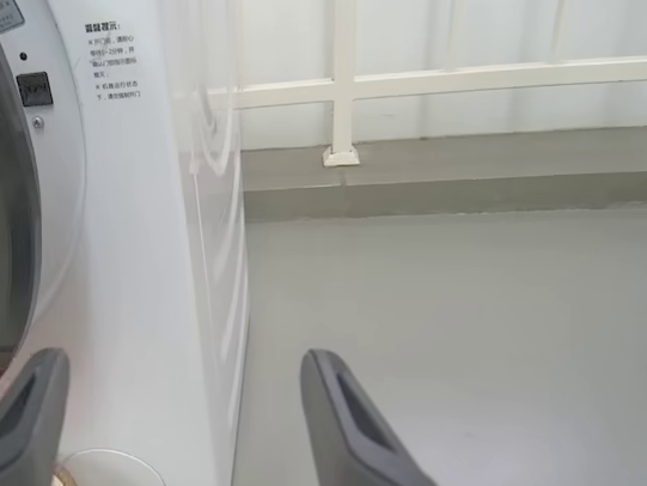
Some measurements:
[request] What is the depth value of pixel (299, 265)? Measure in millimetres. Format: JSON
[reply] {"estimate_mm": 1133}
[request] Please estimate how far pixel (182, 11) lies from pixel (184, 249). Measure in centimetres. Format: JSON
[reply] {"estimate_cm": 16.1}
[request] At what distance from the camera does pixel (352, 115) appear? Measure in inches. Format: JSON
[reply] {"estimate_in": 52.6}
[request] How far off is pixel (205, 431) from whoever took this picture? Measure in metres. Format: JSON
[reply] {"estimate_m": 0.508}
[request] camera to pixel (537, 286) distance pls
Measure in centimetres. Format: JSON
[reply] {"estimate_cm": 106.6}
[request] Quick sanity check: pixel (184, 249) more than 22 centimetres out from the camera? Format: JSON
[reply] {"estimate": true}
